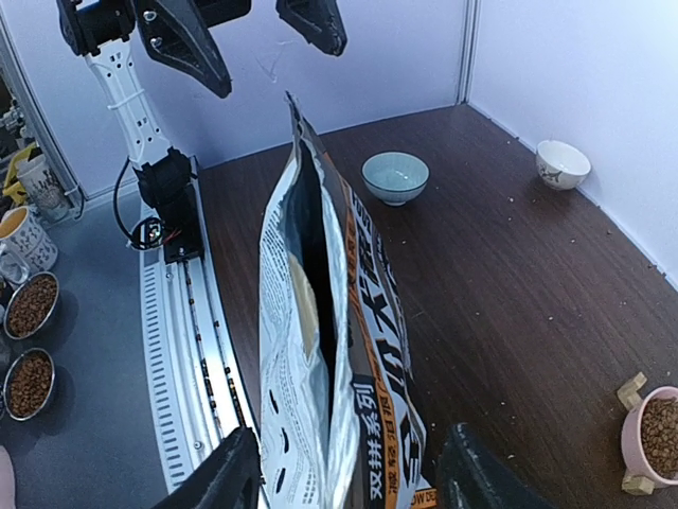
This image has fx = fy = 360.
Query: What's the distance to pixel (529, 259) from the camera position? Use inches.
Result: 20.5
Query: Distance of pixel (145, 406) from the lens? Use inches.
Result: 15.2
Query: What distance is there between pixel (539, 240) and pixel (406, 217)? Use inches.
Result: 9.2
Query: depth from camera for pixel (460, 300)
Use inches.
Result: 18.8
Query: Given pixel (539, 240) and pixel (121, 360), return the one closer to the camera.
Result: pixel (121, 360)
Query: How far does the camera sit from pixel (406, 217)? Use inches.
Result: 23.2
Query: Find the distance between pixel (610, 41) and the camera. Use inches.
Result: 17.8
